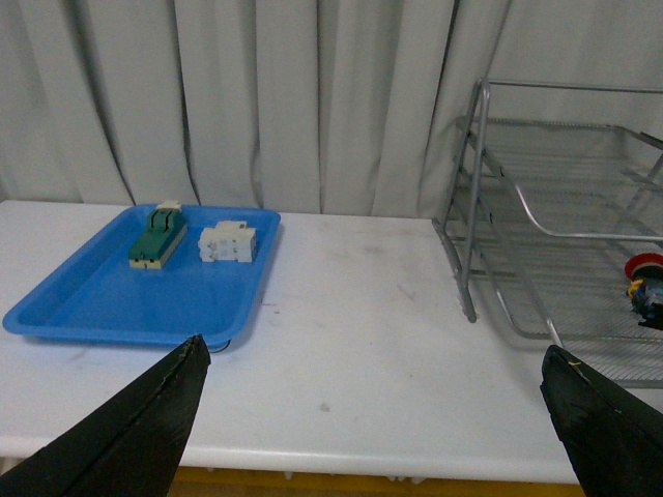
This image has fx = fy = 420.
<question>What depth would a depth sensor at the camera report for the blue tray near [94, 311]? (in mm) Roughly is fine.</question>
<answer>507</answer>
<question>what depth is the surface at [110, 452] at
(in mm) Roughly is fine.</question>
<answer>65</answer>
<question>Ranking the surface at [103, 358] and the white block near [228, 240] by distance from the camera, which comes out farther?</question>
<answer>white block near [228, 240]</answer>
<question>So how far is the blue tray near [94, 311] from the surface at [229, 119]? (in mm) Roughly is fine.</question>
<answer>341</answer>
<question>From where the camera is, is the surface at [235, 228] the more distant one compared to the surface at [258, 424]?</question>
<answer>yes</answer>
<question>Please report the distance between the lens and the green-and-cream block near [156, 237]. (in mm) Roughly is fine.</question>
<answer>616</answer>
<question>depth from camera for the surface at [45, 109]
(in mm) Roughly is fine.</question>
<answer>658</answer>
